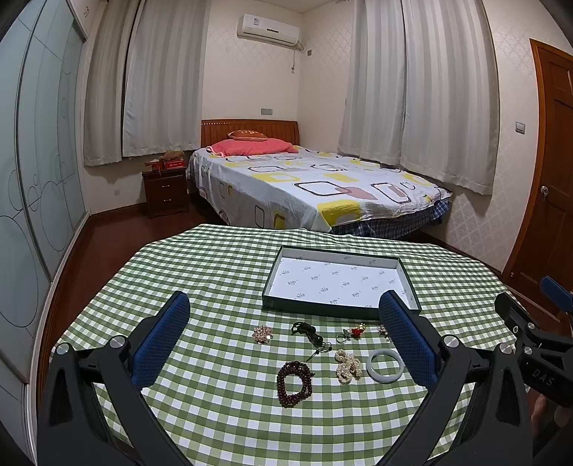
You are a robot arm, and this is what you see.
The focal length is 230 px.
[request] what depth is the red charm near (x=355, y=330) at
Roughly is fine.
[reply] 38 cm
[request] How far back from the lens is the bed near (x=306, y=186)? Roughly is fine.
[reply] 105 cm
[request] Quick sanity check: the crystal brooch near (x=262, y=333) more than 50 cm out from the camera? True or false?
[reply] false
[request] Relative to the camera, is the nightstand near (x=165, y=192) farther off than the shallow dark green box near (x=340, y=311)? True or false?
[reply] true
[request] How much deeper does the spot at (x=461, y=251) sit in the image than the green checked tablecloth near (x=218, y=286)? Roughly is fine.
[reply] 102 cm
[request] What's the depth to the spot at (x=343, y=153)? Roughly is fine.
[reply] 234 cm
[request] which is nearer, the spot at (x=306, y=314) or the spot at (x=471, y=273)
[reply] the spot at (x=306, y=314)
